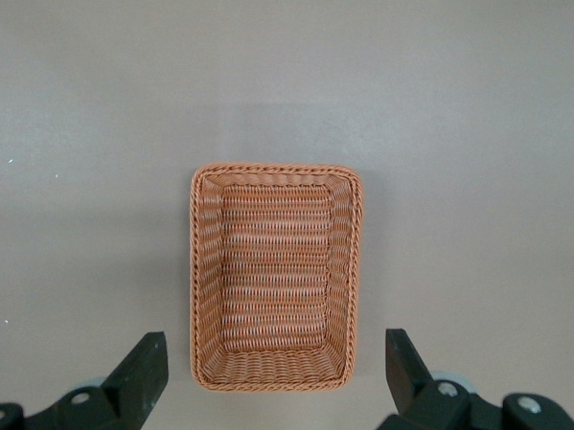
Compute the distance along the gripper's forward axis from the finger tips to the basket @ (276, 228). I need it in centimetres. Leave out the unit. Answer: 43
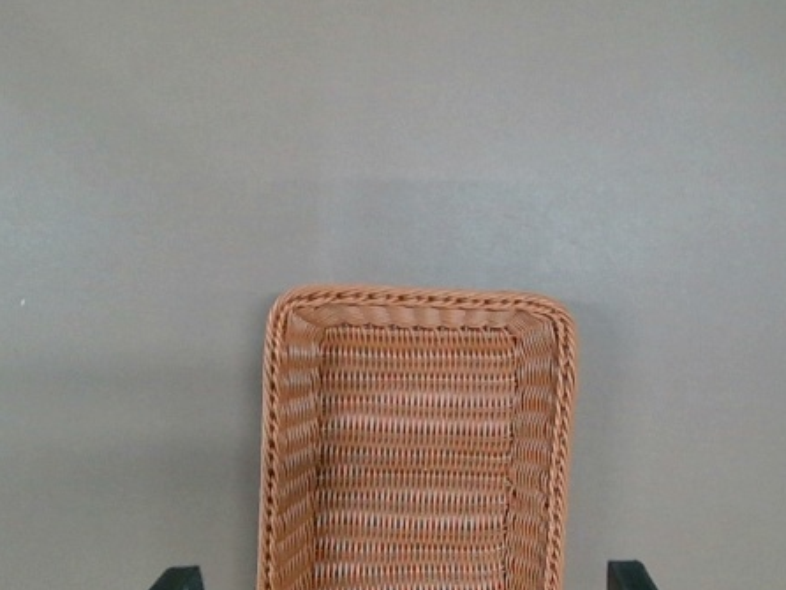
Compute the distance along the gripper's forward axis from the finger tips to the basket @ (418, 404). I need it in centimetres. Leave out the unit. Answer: 43
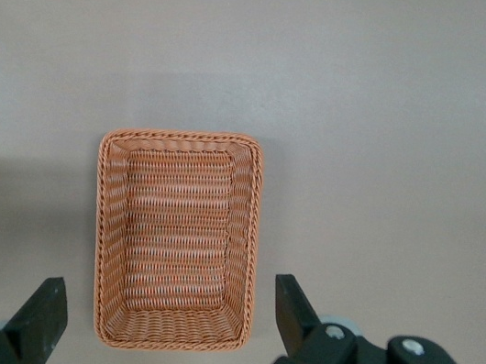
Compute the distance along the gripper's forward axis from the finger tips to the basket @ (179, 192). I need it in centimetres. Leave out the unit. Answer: 42
